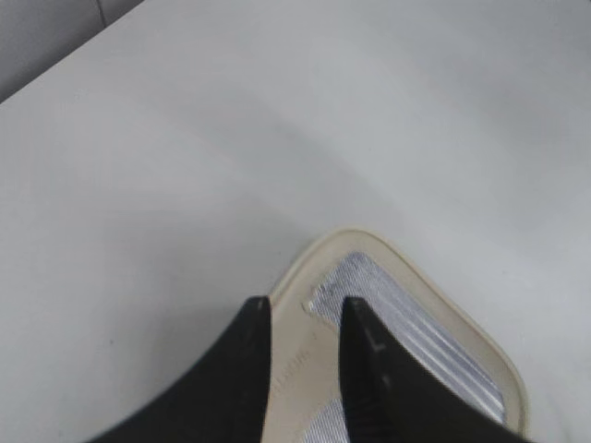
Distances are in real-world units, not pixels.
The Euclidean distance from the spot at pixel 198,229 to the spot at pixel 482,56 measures 15.6 inches.
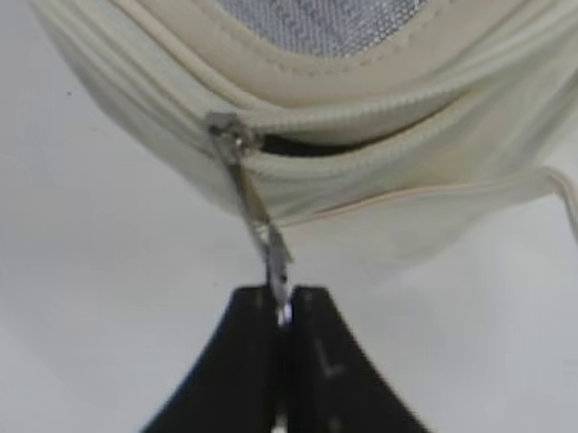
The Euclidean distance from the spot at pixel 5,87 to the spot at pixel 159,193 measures 3.7 inches.
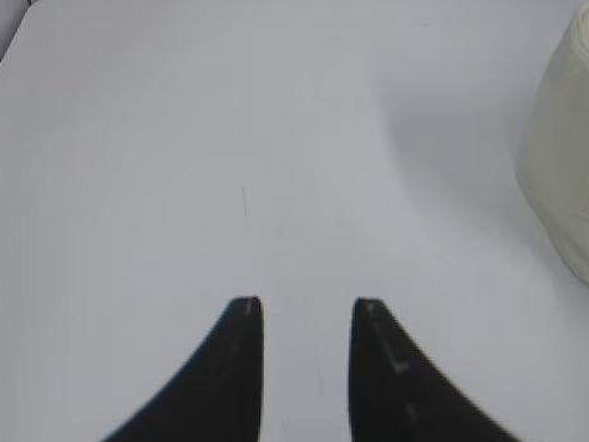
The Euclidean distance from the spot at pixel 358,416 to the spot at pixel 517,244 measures 15.3 inches.
